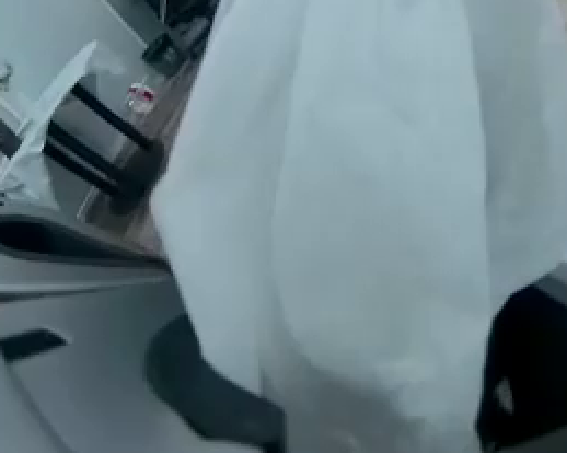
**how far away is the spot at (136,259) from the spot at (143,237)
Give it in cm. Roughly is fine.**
approx. 200 cm

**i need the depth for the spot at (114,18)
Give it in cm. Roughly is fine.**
approx. 243 cm

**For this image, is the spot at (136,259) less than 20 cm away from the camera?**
yep

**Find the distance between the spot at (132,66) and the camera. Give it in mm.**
approx. 2651 mm

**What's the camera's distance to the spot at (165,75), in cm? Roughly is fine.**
approx. 283 cm

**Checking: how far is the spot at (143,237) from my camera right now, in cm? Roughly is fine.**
approx. 204 cm

